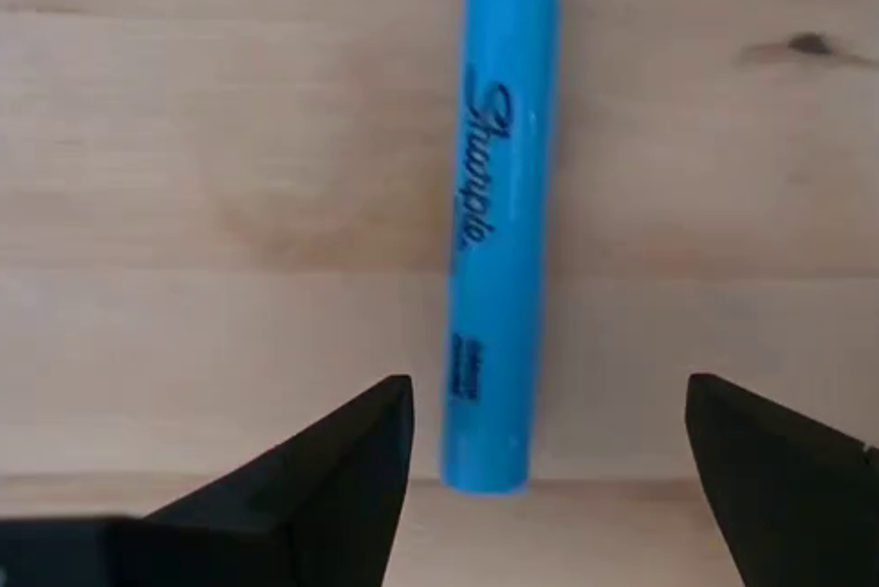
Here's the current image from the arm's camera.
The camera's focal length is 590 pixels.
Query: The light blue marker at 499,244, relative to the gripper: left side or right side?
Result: left
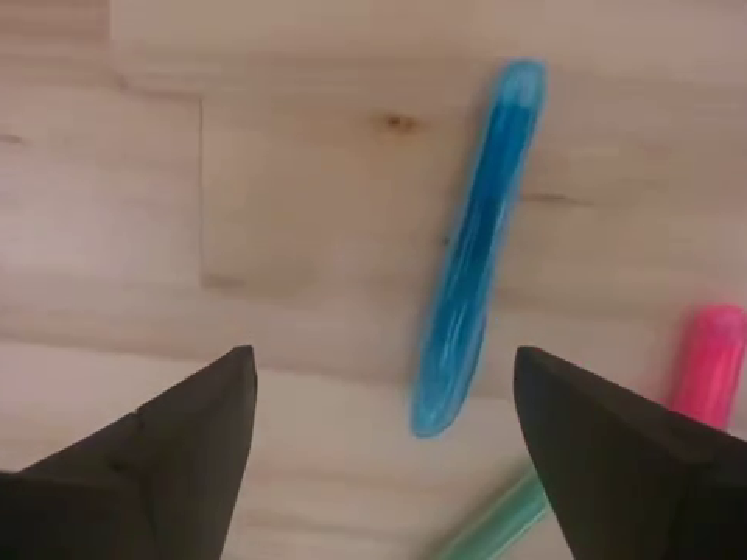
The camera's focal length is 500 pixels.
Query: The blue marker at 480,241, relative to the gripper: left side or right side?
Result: right
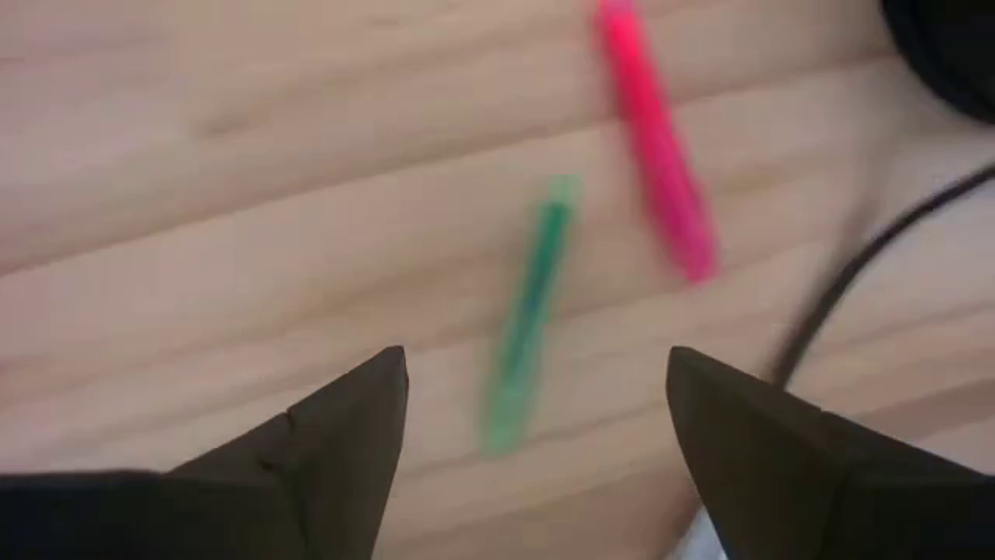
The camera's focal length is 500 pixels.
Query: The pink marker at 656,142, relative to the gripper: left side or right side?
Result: right
